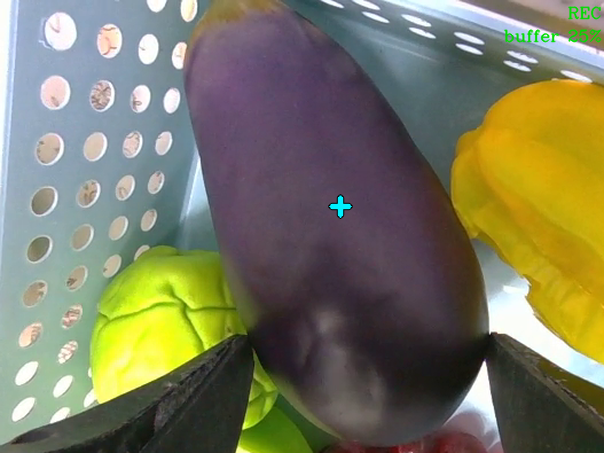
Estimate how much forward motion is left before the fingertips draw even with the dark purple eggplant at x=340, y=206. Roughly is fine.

0.01m

